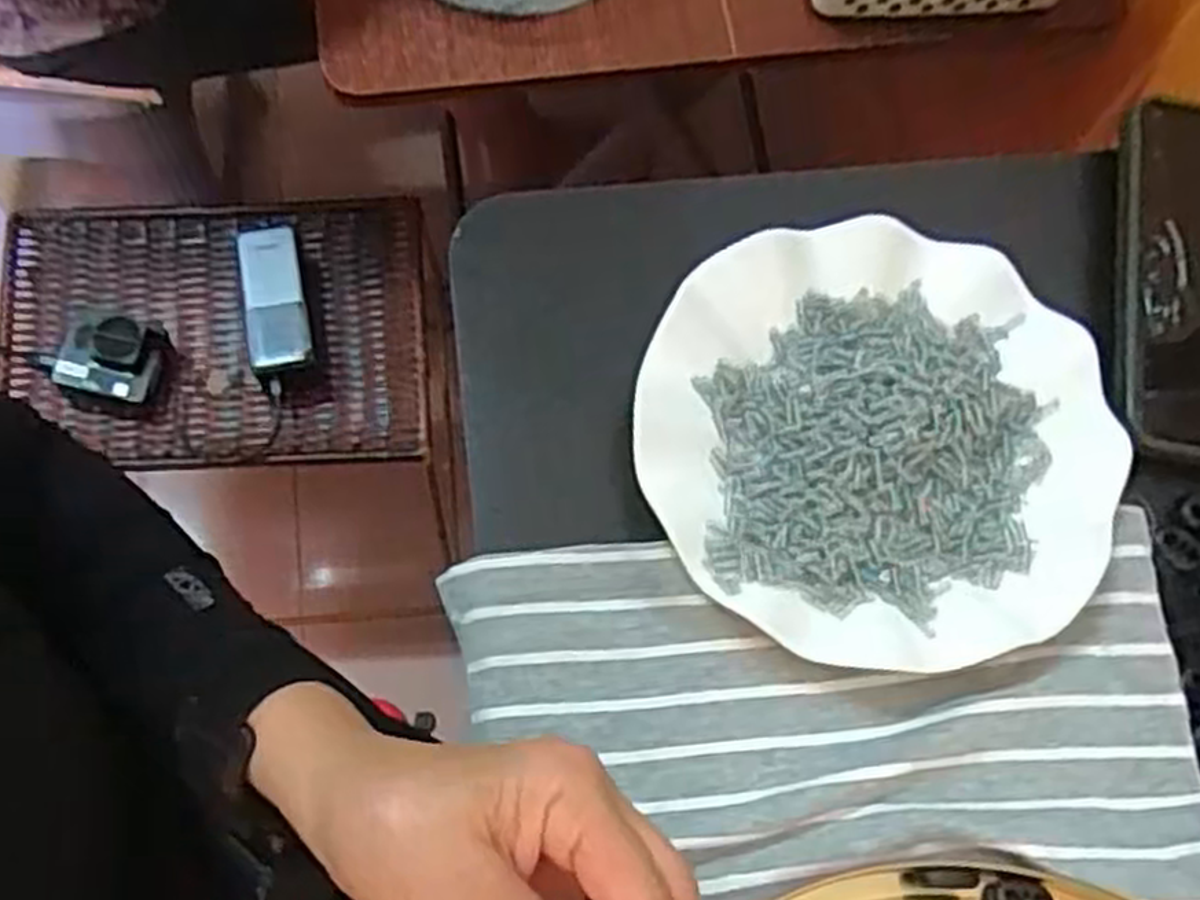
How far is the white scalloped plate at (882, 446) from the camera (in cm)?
41.3
